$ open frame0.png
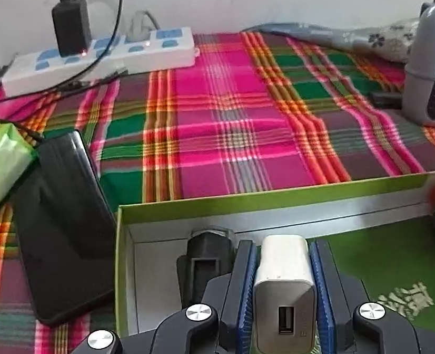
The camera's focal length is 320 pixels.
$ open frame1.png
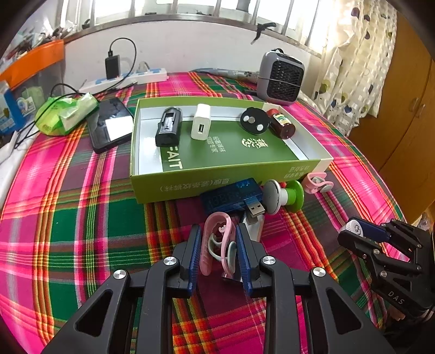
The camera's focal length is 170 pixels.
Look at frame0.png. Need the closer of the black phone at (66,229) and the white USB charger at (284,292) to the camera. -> the white USB charger
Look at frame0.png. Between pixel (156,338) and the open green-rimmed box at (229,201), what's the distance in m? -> 0.111 meters
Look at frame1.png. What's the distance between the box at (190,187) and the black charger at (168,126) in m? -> 0.086 meters
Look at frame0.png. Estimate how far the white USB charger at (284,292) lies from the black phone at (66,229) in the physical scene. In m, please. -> 0.166 meters
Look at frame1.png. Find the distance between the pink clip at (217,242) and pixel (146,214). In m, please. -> 0.068 meters
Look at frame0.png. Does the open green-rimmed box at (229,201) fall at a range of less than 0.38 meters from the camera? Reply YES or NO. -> YES
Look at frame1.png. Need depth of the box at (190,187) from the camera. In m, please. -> 0.138 meters
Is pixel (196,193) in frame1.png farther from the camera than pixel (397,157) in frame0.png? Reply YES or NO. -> NO
